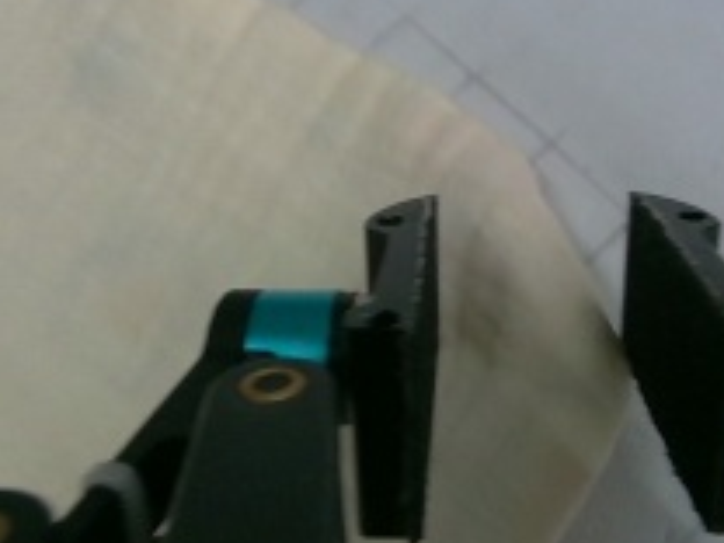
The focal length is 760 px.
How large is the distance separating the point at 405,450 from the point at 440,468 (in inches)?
1.56

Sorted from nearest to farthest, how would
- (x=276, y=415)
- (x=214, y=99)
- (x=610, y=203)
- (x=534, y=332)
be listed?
(x=276, y=415), (x=534, y=332), (x=610, y=203), (x=214, y=99)

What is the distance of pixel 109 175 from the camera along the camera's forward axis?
0.485ft

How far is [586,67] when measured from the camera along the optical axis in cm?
13.0

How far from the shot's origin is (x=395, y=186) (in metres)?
0.13

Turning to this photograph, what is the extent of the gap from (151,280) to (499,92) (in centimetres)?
7.0

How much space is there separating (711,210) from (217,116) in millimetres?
91

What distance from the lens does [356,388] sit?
7.4 cm

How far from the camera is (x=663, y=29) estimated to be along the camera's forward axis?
0.421 ft

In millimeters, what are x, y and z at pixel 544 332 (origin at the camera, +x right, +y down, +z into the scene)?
(24, 8, 98)

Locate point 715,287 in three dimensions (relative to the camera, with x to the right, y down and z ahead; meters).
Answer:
(0.035, 0.002, 0.071)

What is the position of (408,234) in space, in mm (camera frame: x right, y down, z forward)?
(6, -4, 90)

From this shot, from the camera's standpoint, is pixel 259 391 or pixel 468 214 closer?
pixel 259 391

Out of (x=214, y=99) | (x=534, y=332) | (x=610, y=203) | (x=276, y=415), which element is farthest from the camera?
(x=214, y=99)

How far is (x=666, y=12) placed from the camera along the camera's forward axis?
0.423 ft

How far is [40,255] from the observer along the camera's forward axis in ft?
0.48

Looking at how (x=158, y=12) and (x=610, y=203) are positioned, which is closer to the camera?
(x=610, y=203)

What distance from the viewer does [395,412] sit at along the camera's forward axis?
0.07 metres

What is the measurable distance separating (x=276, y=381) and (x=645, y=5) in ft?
0.33

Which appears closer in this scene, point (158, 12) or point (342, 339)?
point (342, 339)

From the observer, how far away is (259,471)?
0.06m

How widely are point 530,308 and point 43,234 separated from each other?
0.10 m

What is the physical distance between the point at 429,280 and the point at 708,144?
0.06 meters
